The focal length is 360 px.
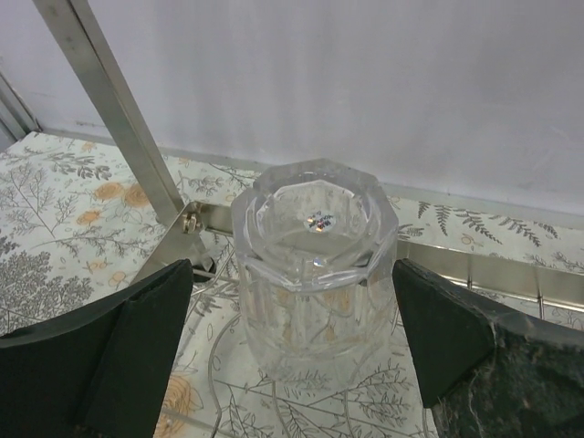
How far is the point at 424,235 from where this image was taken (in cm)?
30.6

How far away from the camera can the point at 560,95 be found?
26.3cm

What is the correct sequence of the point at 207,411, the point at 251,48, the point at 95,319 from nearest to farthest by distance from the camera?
the point at 95,319 → the point at 207,411 → the point at 251,48

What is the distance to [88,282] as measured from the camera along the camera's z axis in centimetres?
29.9

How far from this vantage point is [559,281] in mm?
191

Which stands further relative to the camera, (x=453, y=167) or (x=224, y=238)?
(x=453, y=167)

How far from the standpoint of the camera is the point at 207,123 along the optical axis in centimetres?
40.1

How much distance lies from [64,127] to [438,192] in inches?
19.30

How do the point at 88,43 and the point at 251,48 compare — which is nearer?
the point at 88,43

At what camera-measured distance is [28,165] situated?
422 millimetres

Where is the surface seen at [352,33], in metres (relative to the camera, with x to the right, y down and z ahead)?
(0.045, -0.149, 0.278)

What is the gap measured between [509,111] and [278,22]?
200mm

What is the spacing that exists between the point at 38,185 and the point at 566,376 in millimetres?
476

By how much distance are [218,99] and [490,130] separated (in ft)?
0.852

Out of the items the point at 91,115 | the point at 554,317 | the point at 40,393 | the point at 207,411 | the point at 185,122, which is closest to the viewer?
the point at 40,393

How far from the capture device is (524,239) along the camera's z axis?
11.59 inches

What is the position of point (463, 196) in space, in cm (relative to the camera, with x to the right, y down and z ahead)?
(16.8, -2.7, 35.6)

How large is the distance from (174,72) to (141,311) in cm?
32.6

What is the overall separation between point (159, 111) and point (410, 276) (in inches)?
14.72

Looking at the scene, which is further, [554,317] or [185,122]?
[185,122]

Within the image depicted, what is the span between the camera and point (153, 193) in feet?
0.745

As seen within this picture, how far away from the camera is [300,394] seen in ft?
0.745

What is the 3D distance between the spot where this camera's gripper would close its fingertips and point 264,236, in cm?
1.9

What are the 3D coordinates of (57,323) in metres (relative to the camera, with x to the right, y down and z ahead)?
(-0.055, 0.023, 0.082)

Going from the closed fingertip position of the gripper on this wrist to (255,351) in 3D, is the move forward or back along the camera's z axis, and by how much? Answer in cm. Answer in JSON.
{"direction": "forward", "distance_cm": 8.1}

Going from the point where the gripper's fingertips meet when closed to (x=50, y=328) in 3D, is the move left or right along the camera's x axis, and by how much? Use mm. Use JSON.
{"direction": "left", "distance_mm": 53}

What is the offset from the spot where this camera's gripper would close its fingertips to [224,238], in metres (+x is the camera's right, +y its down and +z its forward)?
(-0.062, -0.005, 0.170)
